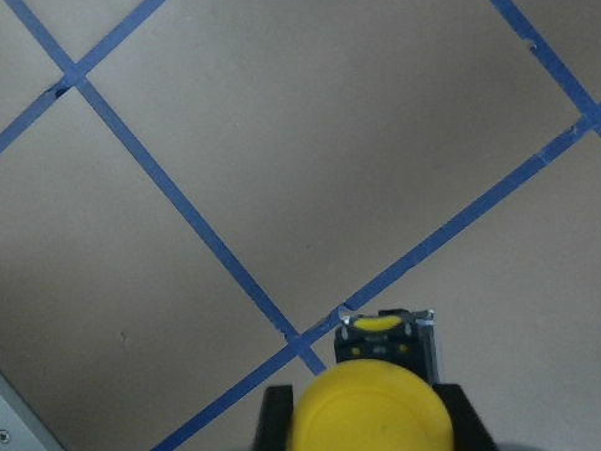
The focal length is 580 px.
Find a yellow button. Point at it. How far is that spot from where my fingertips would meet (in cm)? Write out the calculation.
Where the fingertips would meet: pixel (362, 420), depth ~ 16.0 cm
Yellow button: pixel (371, 436), depth ~ 13.8 cm
Forward = object depth - fingertip depth = 13.8 - 16.0 = -2.2 cm
Right of the fingertips ~ 0.1 cm
Down from the fingertips ~ -0.4 cm
Total distance = sqrt(forward**2 + right**2 + down**2) = sqrt((-2.2)**2 + 0.1**2 + (-0.4)**2) = 2.2 cm
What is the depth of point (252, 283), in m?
0.396
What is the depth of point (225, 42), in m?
0.379
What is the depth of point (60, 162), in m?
0.403
